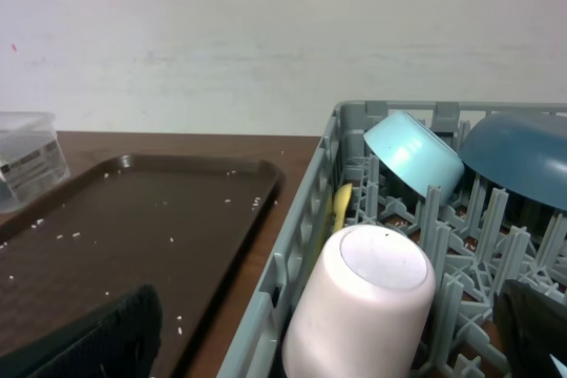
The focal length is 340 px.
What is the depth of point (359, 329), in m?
0.155
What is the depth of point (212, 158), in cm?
53.9
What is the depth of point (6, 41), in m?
0.628
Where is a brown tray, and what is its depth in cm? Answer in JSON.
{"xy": [59, 273], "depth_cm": 34.4}
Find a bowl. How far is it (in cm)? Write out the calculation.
Location: (421, 159)
Edges: (379, 123), (454, 187)
Span in the image = sqrt((454 - 379)**2 + (187 - 123)**2) = 99 px
Physical span ~ 10.3 cm
Depth = focal length * physical span / span in the image = 340 * 10.3 / 99 = 35.4 cm
